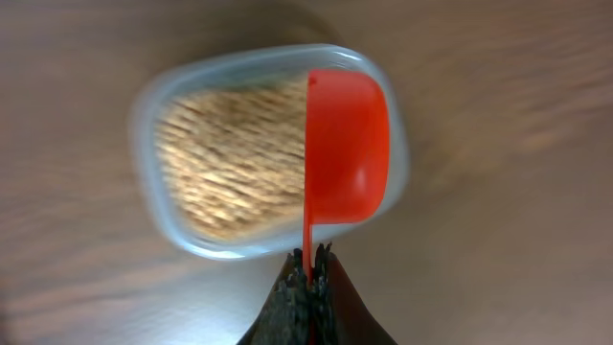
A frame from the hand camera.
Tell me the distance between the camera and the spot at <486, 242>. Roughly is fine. The spot at <486, 242> sits about 31 cm away.
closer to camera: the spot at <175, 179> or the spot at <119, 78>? The spot at <175, 179> is closest.
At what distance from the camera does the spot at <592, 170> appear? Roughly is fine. That's 35 cm.
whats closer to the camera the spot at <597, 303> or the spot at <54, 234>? The spot at <54, 234> is the nearer one.
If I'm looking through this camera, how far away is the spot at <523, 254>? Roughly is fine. I'd estimate 32 cm.
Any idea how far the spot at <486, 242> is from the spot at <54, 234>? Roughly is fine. It comes to 38 cm.
